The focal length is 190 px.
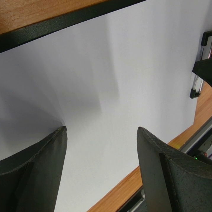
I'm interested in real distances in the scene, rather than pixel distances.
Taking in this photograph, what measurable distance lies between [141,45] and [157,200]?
124mm

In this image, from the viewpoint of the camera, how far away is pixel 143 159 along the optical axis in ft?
0.413

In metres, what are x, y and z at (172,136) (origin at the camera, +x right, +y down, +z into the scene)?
(0.109, 0.050, 0.315)

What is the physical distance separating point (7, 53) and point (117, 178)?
0.679 feet

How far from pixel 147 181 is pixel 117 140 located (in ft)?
0.324

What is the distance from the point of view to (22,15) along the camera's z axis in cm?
9.8

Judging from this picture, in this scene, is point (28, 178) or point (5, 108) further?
point (5, 108)

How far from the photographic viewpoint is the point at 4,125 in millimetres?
117

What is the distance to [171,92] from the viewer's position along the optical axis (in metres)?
0.242

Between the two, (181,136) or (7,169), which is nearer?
(7,169)

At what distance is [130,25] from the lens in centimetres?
14.9

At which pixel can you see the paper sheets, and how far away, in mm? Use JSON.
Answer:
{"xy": [57, 97], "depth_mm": 134}

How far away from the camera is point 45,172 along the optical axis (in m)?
0.089

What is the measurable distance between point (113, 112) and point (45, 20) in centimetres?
10.4

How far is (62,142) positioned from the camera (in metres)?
0.129

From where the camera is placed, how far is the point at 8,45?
99 millimetres

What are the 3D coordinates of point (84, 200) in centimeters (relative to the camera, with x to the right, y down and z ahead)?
(-2.6, 11.1, 22.2)

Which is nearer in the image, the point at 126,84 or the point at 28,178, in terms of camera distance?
the point at 28,178
